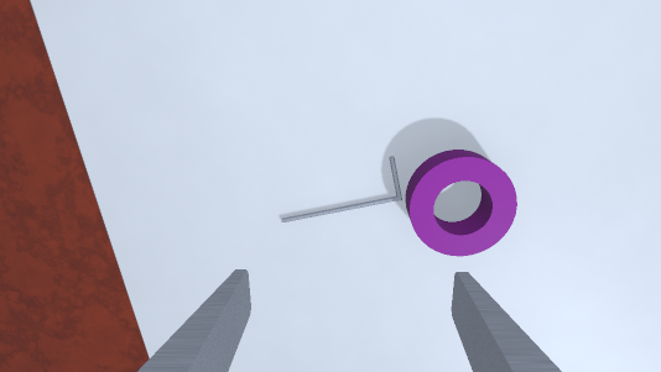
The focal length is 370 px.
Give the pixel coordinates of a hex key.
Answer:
[355, 205]

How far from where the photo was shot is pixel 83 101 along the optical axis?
0.215m

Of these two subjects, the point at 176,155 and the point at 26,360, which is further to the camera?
the point at 26,360

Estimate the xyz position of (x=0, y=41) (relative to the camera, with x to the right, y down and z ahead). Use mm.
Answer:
(-730, -322, 838)

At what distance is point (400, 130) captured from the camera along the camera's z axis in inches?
8.12

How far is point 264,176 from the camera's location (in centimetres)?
22.1

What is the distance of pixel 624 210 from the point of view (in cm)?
21.1

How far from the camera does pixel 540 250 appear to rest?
223mm

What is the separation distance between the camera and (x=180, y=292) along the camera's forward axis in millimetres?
250

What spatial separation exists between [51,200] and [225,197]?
0.964m

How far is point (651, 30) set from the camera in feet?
0.594

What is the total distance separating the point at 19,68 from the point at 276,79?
959 mm

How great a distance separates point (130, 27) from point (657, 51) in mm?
281

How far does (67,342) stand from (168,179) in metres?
1.169

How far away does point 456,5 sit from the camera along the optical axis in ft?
0.606

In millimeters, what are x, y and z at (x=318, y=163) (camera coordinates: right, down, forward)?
(-7, -13, 216)
